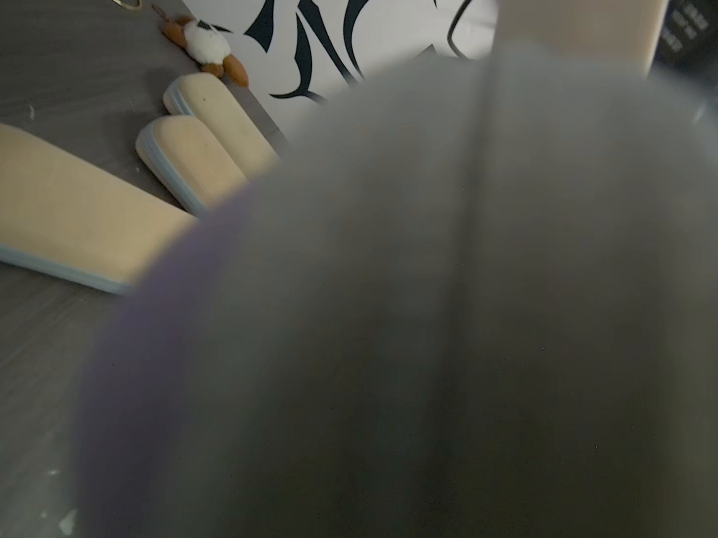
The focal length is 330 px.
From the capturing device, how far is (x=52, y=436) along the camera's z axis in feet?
0.768

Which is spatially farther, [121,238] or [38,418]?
[121,238]

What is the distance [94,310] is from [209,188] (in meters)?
0.139

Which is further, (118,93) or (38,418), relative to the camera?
(118,93)

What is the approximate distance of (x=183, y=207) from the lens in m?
0.369

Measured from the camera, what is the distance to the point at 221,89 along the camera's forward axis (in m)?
0.434

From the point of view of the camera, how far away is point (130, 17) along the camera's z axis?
0.434 m

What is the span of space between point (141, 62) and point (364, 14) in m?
0.339

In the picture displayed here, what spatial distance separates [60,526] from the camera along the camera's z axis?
8.74 inches

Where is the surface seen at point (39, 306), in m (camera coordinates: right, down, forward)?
(-0.201, 0.021, 0.254)

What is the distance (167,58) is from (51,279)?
0.324 metres

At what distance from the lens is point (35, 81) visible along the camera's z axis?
313 millimetres

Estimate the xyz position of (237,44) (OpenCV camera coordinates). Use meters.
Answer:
(-0.208, -0.374, 0.614)

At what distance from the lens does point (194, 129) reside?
0.367 m

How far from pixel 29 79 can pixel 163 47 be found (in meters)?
0.194

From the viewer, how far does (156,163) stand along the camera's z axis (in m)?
0.345

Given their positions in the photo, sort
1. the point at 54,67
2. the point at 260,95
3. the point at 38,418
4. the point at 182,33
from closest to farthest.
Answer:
the point at 38,418
the point at 54,67
the point at 182,33
the point at 260,95

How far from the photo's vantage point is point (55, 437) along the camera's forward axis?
23.5 centimetres

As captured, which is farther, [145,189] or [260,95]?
[260,95]

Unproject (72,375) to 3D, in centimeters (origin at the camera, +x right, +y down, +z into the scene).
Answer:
(-18.0, 6.3, 25.2)

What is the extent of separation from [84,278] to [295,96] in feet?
1.657

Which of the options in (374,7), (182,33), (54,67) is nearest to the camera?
(54,67)

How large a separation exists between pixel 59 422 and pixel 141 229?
12.2 cm
